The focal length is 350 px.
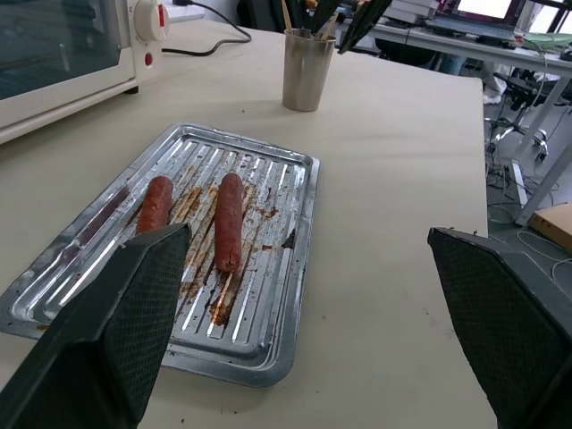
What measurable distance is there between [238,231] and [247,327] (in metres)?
0.067

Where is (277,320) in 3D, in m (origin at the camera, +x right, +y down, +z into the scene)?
(-0.002, 0.053, 0.184)

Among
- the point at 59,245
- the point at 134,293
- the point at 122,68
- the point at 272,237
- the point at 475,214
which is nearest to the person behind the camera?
the point at 134,293

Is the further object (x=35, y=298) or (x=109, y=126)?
(x=109, y=126)

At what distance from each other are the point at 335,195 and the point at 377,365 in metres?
0.151

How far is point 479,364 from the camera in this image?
0.250 feet

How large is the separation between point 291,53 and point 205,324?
35.2 centimetres

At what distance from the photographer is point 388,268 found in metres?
0.235

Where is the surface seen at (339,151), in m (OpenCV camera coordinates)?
(0.060, -0.071, 0.369)

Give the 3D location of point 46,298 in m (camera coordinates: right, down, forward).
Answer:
(-0.118, 0.039, 0.176)

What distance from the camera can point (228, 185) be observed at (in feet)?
0.856

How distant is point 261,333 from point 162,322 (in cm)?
10.4

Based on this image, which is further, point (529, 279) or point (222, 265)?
point (222, 265)

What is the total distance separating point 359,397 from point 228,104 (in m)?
0.367

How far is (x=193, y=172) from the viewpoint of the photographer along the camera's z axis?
0.294 metres

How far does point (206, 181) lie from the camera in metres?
0.286

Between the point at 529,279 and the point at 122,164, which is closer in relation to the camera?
the point at 529,279

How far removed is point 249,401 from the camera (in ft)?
0.500

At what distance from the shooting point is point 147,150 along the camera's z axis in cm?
30.3

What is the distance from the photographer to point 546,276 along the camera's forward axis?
6.7cm

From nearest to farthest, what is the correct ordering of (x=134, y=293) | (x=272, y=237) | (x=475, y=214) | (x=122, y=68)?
1. (x=134, y=293)
2. (x=272, y=237)
3. (x=475, y=214)
4. (x=122, y=68)

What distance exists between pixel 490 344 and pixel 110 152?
30.5cm

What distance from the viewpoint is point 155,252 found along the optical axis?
7.6 centimetres
